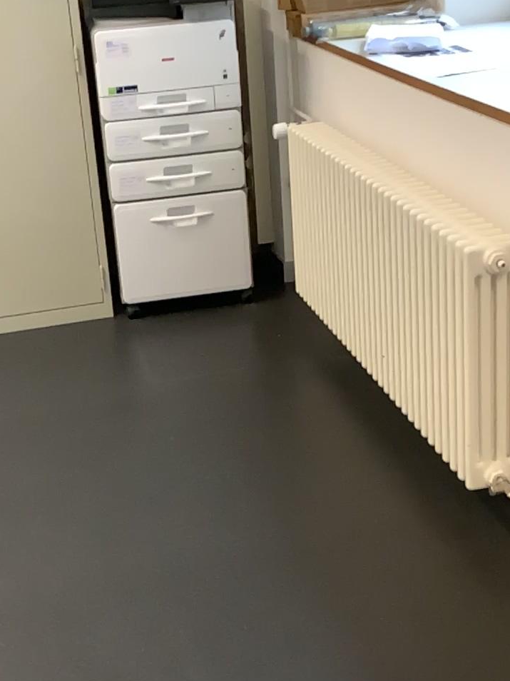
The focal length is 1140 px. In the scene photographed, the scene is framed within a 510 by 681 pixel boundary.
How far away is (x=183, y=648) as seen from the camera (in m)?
2.40

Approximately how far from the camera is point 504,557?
262cm

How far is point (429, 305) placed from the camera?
2.79 metres

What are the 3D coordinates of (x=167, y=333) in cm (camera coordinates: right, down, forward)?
(-31, -3, 401)

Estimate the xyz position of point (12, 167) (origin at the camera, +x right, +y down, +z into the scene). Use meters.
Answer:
(-0.85, -0.60, 3.92)

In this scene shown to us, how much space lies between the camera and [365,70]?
3296 millimetres

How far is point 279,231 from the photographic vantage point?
4284 millimetres

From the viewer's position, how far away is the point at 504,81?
2.90m

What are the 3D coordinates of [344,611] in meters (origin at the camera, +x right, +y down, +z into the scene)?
(0.19, 0.58, 2.48)

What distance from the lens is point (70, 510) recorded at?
9.67 feet

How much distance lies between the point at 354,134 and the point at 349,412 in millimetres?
870

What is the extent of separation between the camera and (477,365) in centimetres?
261

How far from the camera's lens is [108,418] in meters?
3.42
